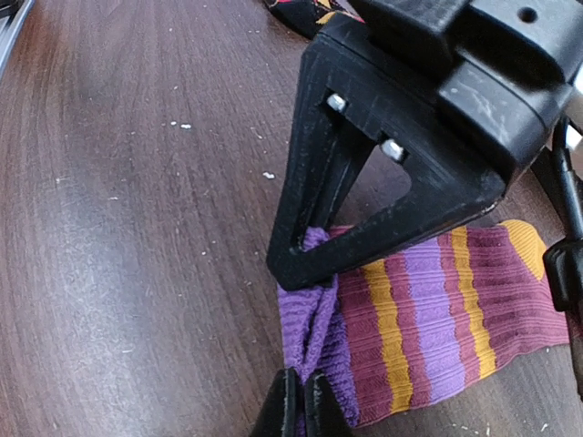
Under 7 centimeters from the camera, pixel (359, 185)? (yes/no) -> no
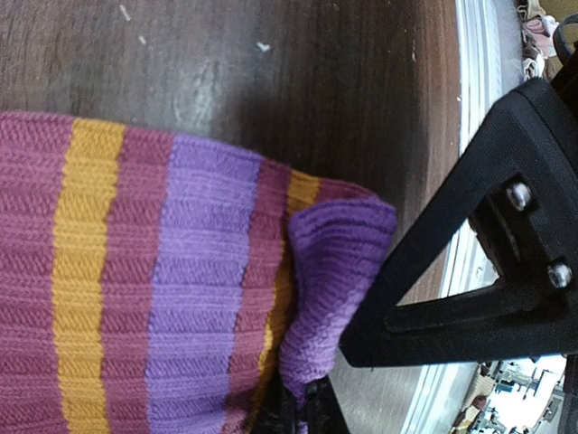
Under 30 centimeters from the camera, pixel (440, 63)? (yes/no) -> yes
